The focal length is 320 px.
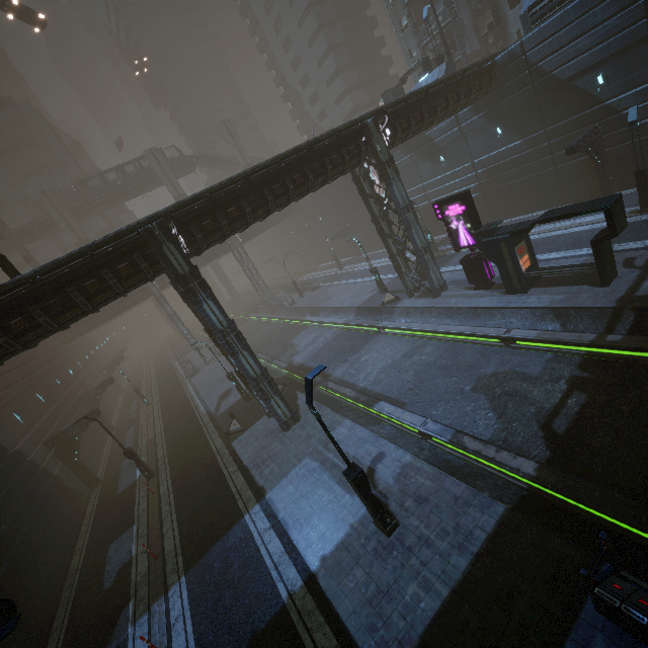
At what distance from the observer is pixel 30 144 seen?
56719 millimetres

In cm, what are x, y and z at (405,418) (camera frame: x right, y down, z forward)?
(361, 419, 1434)

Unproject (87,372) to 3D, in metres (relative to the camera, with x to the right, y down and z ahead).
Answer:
(-31.10, 6.33, 42.62)

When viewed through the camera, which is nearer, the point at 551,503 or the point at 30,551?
the point at 551,503

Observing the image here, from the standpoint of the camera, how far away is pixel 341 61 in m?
50.7

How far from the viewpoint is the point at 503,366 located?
1519 cm

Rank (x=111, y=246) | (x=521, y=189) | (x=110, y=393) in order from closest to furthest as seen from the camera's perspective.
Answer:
(x=111, y=246) → (x=521, y=189) → (x=110, y=393)

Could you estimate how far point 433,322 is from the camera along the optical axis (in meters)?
21.5

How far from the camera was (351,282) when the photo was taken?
3791 centimetres

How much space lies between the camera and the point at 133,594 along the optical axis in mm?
12922

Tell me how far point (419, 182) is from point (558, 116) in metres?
13.3

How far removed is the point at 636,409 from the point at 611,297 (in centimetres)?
568

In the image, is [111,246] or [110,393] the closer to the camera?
[111,246]

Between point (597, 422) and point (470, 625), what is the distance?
7.62 metres

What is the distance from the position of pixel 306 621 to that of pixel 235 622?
2.58m

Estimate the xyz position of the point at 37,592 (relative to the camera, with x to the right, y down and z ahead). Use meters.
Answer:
(-12.66, 11.89, 14.34)

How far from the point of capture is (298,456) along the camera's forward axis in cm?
1525

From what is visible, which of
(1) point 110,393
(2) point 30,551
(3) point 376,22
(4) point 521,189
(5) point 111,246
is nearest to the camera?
(5) point 111,246

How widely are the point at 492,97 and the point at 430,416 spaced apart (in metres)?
25.3

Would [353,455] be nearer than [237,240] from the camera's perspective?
Yes

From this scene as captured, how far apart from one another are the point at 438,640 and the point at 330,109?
66233mm

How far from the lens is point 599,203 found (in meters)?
13.4

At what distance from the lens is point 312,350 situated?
2884 cm
